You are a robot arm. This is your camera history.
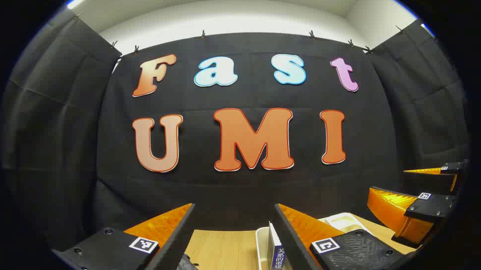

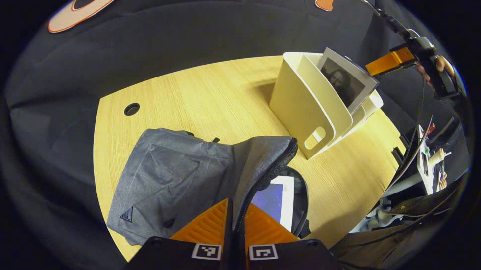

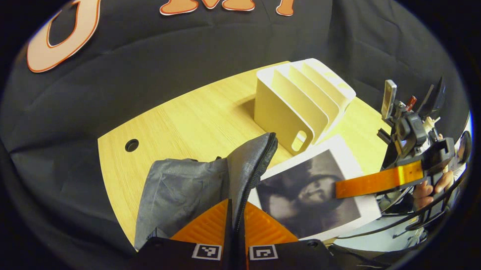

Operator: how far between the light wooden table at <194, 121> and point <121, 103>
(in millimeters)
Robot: 299mm
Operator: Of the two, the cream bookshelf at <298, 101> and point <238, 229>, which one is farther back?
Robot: The cream bookshelf at <298, 101>
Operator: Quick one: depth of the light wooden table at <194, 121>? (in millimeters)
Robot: 533mm
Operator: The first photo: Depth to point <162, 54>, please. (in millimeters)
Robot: 847mm
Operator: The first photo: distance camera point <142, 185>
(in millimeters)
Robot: 749mm
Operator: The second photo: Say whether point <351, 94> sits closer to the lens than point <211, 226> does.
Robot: No
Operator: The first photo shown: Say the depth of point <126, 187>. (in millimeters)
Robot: 754mm
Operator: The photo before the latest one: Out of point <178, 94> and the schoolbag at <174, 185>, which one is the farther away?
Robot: Point <178, 94>
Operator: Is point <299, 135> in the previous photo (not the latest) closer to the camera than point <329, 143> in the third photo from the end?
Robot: Yes
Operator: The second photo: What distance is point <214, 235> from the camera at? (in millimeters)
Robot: 81mm
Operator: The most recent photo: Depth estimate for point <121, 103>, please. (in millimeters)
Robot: 447mm
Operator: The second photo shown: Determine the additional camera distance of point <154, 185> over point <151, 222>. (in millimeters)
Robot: 48mm
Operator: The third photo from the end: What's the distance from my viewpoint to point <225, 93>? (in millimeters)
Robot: 785mm
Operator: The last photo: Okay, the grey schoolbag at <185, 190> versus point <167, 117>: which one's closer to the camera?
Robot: The grey schoolbag at <185, 190>
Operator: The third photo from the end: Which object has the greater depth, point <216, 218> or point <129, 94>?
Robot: Point <129, 94>
